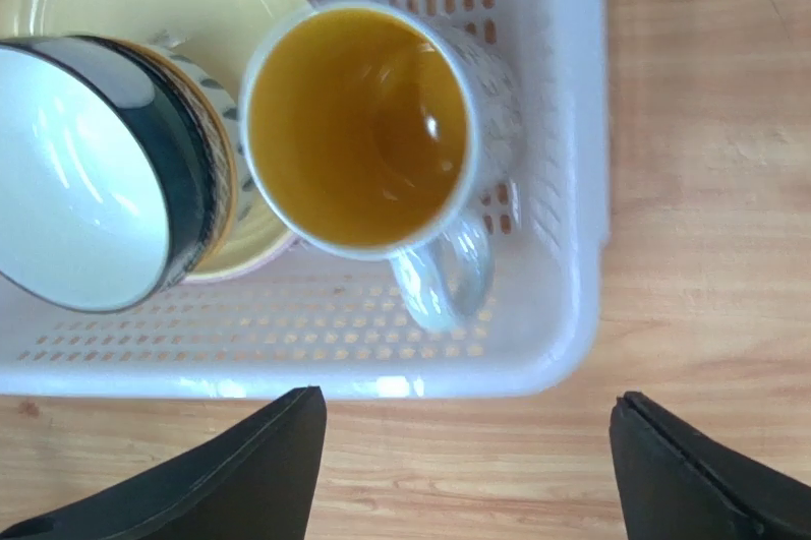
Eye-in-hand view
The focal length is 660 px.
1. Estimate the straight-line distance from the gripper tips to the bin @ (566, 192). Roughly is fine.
I estimate 0.12 meters.
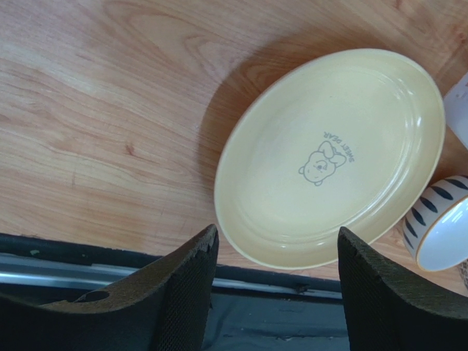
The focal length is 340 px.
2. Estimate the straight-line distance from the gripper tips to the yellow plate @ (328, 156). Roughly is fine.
I estimate 0.15 meters.
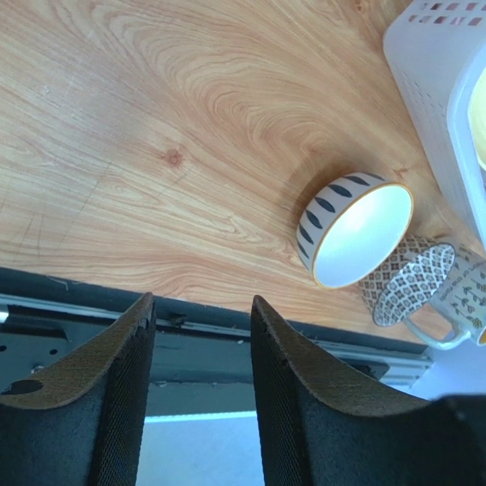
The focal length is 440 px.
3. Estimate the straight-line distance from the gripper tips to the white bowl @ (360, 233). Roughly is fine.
I estimate 0.31 meters.
